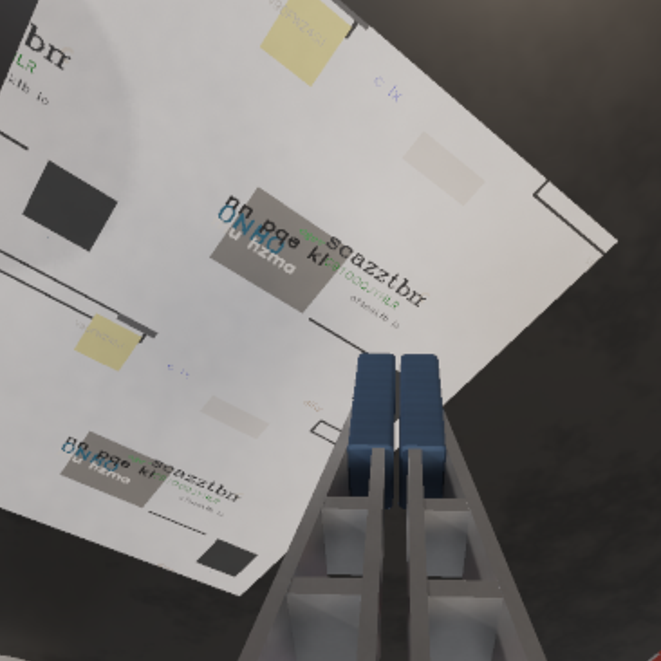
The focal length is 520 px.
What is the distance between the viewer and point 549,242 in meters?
0.20

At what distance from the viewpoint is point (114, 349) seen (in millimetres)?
242

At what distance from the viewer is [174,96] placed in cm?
17.9

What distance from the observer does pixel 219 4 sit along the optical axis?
162 mm

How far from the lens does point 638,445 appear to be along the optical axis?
10.16 inches

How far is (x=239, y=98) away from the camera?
178mm

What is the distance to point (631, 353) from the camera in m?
0.23

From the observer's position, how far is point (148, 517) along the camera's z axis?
1.000 ft

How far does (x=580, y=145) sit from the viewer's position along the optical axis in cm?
17.7

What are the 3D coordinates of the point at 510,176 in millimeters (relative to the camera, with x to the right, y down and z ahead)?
(68, -58, 185)
